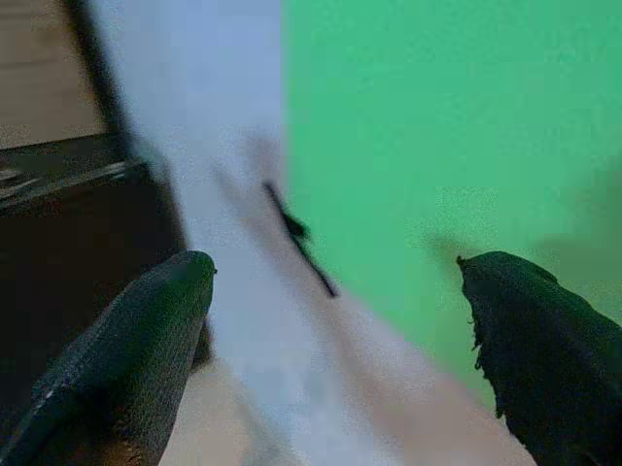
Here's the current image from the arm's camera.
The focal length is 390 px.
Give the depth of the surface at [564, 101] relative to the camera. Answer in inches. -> About 5.5 in
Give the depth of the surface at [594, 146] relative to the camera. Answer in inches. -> About 5.4 in
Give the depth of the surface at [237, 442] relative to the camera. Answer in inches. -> About 31.8 in
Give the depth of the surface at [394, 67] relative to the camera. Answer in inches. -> About 7.7 in
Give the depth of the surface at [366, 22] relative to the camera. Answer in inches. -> About 7.8 in
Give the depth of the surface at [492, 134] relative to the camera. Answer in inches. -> About 6.5 in
